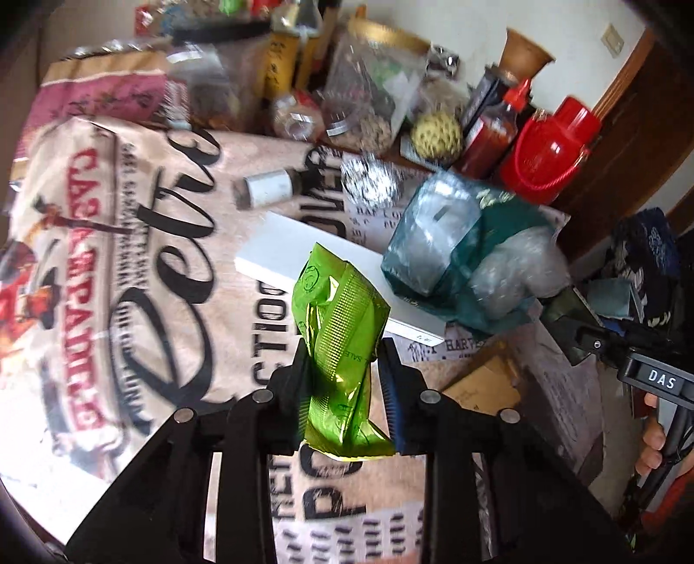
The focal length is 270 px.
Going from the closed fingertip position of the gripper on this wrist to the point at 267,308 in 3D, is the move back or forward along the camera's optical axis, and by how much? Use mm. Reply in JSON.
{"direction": "forward", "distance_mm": 47}

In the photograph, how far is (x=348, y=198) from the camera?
244 mm

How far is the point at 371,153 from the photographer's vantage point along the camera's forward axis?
0.288 meters

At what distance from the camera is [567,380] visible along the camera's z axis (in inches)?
8.49

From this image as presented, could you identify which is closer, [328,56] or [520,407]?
[520,407]

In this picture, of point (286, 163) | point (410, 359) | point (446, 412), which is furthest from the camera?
point (286, 163)

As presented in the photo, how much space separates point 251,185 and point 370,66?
6.48 inches

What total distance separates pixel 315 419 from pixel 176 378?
0.103 metres

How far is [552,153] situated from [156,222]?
45.1cm

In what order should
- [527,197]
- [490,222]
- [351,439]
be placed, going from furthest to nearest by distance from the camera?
[527,197], [490,222], [351,439]

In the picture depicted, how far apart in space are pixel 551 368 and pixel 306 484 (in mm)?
265

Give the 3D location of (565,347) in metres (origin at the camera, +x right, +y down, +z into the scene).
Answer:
(0.154, 0.048, 0.137)

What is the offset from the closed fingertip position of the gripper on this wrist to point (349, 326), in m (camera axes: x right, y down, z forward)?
(0.001, -0.017, -0.032)

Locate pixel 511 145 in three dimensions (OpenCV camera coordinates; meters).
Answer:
(0.230, -0.187, 0.287)

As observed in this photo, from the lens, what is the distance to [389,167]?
0.703 feet

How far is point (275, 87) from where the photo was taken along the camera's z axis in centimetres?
25.3

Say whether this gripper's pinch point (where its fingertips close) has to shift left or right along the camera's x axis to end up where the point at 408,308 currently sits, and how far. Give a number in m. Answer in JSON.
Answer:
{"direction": "right", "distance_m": 0.043}

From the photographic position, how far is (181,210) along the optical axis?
191 millimetres

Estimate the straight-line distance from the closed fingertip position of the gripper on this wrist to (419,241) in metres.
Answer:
0.088

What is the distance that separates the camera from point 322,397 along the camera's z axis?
98 mm

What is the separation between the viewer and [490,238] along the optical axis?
16.2 cm

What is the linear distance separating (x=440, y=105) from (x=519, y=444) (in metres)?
0.484

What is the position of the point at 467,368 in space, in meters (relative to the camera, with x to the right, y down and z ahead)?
(0.098, 0.072, 0.194)

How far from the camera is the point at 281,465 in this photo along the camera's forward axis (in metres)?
0.131

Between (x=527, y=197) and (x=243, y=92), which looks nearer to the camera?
(x=243, y=92)

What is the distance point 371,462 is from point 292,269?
14.1 centimetres
